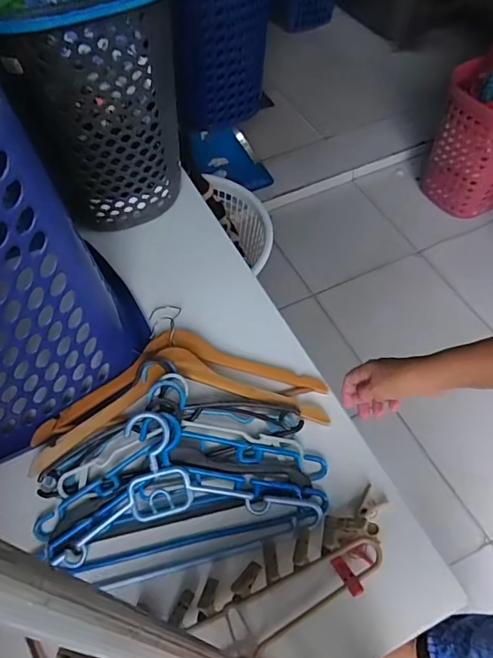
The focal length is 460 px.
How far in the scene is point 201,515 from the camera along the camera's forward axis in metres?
0.627

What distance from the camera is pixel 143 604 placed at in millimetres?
566

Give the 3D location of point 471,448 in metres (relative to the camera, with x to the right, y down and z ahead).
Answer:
(0.594, 0.317, 1.245)

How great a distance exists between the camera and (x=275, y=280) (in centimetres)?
150.5

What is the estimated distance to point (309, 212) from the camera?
1696 mm

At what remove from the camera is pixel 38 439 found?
0.658 m

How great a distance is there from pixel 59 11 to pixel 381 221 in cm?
132.1

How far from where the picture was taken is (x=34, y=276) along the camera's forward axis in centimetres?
52.7

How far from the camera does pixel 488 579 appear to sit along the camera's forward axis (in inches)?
39.81

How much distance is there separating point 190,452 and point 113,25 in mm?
595

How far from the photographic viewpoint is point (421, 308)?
57.57 inches

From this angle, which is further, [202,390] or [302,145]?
[302,145]

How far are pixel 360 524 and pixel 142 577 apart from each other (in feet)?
0.939

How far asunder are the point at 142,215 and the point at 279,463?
0.544 metres

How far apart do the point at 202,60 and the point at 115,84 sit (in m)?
0.571

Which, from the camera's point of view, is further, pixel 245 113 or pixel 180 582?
pixel 245 113

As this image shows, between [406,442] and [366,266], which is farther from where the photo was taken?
[366,266]

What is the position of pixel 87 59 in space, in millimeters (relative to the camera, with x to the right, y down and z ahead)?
(-221, -373, 647)

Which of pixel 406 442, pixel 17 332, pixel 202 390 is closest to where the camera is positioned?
pixel 17 332

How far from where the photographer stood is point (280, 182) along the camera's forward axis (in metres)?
1.844

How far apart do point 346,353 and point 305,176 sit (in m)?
0.836

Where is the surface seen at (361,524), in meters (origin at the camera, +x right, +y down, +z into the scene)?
(0.144, 0.245, 0.581)

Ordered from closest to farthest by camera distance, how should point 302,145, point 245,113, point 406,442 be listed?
point 406,442 → point 245,113 → point 302,145
